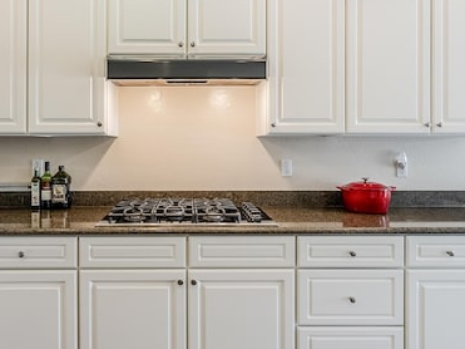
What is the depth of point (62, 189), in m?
2.898
